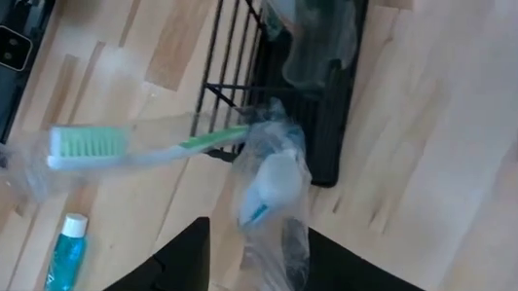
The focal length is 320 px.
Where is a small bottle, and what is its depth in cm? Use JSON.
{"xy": [65, 262], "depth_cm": 33.5}
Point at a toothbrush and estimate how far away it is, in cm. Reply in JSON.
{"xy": [87, 147], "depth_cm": 11.5}
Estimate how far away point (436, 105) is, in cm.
22.3
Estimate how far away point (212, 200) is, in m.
0.289
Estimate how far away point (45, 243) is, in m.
0.376
